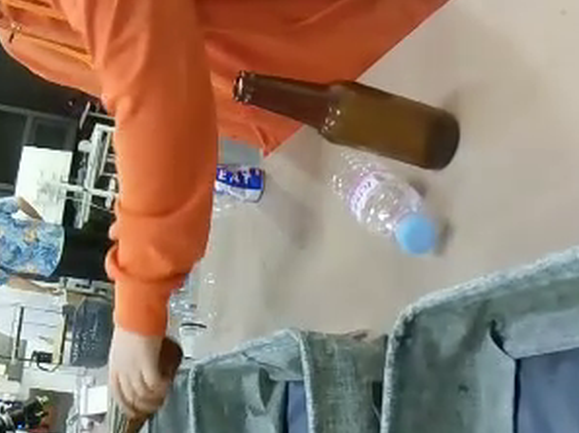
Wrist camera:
Okay, point (576, 22) versus point (308, 49): which one's closer to the camera?
A. point (576, 22)
B. point (308, 49)
Answer:
A
How far off is point (576, 47) from whoever took this picture?
A. 67.3 cm
B. 32.8 cm
C. 47.0 cm
D. 96.5 cm
Answer:
C
What's the length of the vector from point (576, 47) to point (254, 252)?
A. 63.1 cm
B. 168.6 cm
C. 38.6 cm
D. 103.1 cm
Answer:
A
From where the camera is, is point (254, 252) the more distant one compared to point (431, 155)?
A. Yes
B. No
Answer:
A
